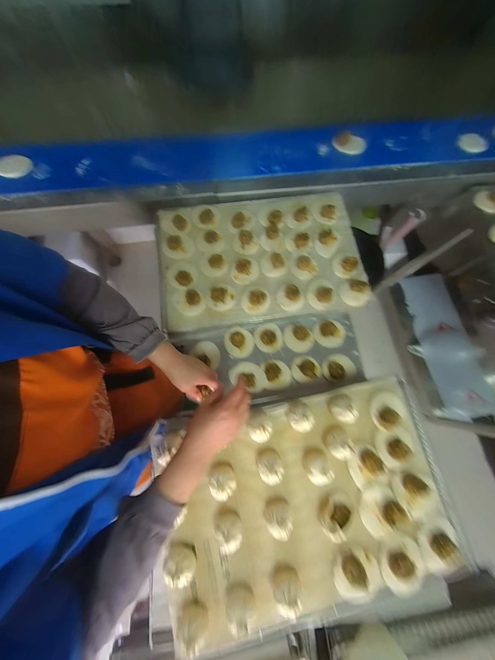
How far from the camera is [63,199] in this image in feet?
2.19

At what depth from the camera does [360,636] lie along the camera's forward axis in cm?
40.7

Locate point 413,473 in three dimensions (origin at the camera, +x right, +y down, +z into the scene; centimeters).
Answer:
(35.9, 31.0, 46.0)

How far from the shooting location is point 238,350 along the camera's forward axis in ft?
1.99

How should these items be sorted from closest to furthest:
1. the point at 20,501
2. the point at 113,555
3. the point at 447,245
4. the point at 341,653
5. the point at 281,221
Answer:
the point at 20,501, the point at 113,555, the point at 341,653, the point at 281,221, the point at 447,245

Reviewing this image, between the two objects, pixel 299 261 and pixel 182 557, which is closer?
pixel 182 557

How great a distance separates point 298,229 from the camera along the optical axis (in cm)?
66.7

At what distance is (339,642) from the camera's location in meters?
0.41

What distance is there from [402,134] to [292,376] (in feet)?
2.90

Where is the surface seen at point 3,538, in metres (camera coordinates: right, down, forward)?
(-0.166, 0.142, 0.145)

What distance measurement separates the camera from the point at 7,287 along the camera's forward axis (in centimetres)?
22.4

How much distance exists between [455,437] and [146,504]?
1702 millimetres

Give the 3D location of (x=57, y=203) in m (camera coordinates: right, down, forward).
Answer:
(-0.600, -0.399, 0.670)

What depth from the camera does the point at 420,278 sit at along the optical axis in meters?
1.37

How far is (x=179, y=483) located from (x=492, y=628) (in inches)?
26.56

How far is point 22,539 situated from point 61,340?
0.577 ft

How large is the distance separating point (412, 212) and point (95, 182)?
1277 mm

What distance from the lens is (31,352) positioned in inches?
8.30

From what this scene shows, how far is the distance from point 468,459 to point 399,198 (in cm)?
144.6

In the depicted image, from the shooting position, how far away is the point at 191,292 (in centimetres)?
59.4

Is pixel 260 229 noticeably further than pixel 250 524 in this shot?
Yes

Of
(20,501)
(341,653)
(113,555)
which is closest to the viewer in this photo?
(20,501)

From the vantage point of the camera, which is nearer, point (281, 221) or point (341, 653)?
point (341, 653)
